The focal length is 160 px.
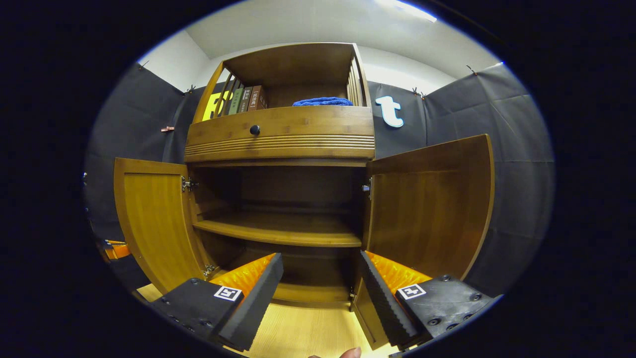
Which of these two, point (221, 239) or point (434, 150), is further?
point (221, 239)

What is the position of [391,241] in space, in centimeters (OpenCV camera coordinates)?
(12.9, 12.0, 24.7)

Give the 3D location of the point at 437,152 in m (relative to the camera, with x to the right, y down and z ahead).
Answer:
(0.138, -0.040, 0.145)

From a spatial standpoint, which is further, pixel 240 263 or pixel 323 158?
pixel 240 263

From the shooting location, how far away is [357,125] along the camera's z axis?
342 mm

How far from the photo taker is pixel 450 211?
124 mm

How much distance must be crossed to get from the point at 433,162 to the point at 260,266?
0.223 meters

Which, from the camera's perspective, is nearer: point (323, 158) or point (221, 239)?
point (323, 158)

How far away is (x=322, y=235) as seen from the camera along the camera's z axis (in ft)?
1.408

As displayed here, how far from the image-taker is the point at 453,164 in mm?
122

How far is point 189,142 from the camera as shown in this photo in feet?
1.156

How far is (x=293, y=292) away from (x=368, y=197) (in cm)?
46.5

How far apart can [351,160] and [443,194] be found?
234mm

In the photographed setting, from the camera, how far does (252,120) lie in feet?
1.154

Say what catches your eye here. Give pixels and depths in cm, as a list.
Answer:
- wooden shoe cabinet (278,134): 34.6 cm
- dark knob (254,130): 32.9 cm
- blue cloth (322,101): 43.5 cm

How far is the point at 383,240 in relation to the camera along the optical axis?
10.78 inches

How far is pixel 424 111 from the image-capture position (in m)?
0.983

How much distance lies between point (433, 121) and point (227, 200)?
1.435 meters
